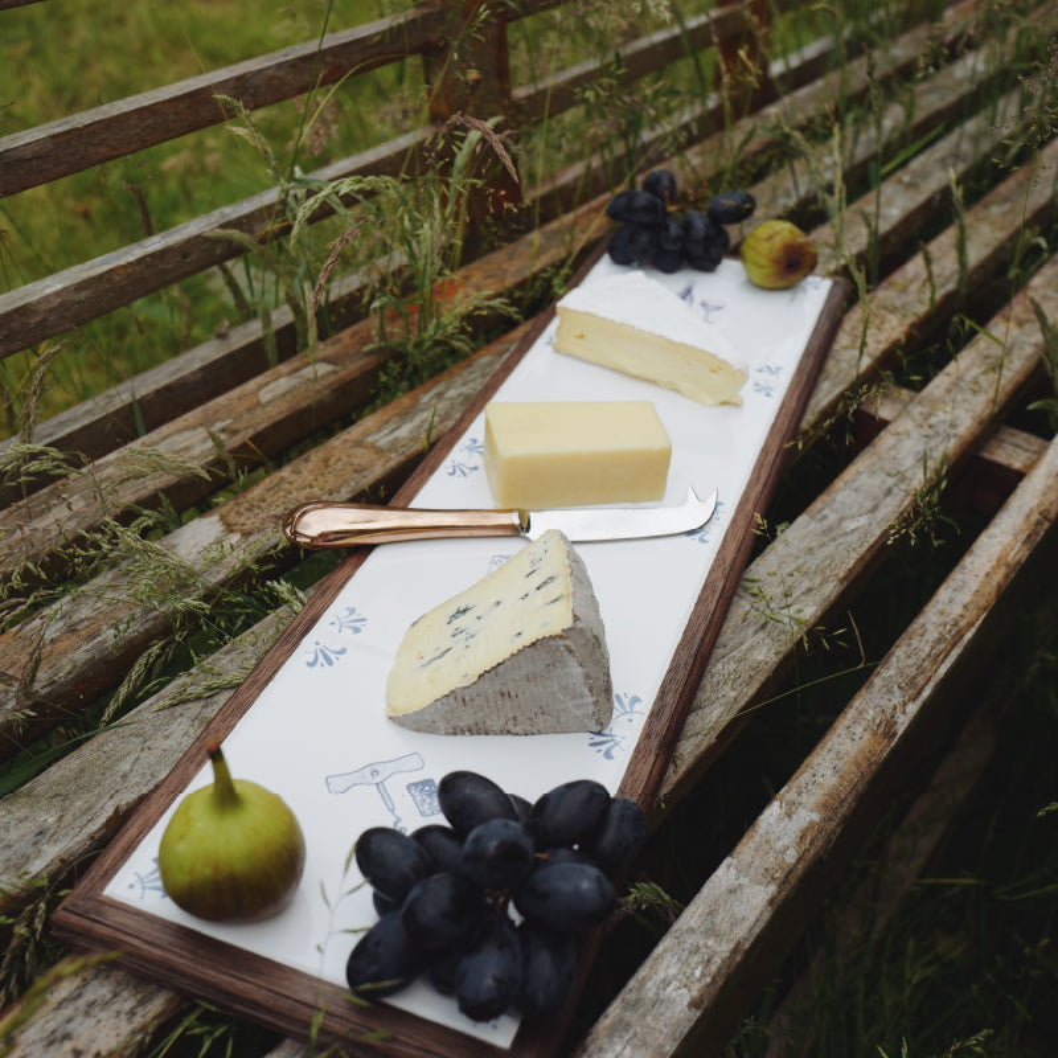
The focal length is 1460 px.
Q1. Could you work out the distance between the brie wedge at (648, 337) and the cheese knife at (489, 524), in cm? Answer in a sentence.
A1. distance from the brie wedge at (648, 337) to the cheese knife at (489, 524) is roughly 17.0 cm

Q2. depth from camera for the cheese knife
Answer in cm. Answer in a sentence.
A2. The image puts the cheese knife at a depth of 73.8 cm.

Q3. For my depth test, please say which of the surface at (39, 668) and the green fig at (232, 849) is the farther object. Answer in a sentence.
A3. When the surface at (39, 668) and the green fig at (232, 849) are compared by camera distance, the farther is the surface at (39, 668).

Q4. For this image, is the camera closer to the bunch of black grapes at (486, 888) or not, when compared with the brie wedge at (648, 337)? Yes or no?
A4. yes

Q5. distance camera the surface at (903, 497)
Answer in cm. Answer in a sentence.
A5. Measured from the camera, the surface at (903, 497) is 81.9 cm away.

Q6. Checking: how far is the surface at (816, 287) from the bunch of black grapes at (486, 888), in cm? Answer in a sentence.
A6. From the surface at (816, 287) to the bunch of black grapes at (486, 888) it is 53.4 cm.

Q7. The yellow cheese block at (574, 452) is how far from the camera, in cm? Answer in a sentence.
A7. The camera is separated from the yellow cheese block at (574, 452) by 73.7 cm.

